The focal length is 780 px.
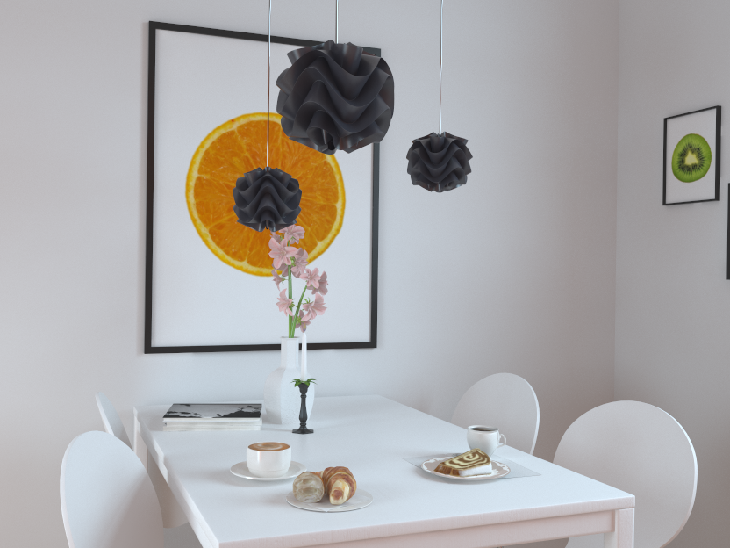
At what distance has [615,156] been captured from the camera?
3153 mm

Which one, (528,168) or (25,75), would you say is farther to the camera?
(528,168)

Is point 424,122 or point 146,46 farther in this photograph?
point 424,122

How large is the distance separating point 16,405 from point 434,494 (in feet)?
4.65

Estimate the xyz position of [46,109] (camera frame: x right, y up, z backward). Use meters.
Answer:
(-0.97, 0.50, -2.33)

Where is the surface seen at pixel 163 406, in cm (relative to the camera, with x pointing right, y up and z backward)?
(-63, -41, -242)

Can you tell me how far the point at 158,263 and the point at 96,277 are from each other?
0.64ft

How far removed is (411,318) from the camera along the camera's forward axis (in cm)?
281

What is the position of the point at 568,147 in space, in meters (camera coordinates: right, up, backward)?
(0.80, 0.50, -3.06)

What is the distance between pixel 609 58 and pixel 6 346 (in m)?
2.46

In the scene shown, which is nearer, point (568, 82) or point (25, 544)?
point (25, 544)

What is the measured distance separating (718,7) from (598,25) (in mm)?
505

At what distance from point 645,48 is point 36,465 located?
2616mm

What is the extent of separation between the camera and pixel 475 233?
9.55 feet

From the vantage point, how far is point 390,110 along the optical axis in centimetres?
193

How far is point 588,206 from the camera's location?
3105mm

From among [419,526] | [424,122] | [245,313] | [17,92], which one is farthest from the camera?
[424,122]

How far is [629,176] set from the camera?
10.1 ft

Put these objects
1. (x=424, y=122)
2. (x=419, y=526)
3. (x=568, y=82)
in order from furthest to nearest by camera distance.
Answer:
1. (x=568, y=82)
2. (x=424, y=122)
3. (x=419, y=526)

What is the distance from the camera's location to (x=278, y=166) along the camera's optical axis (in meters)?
2.60

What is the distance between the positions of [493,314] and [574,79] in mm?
982

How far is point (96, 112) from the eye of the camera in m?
2.38

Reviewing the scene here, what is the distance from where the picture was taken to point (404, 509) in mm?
1433
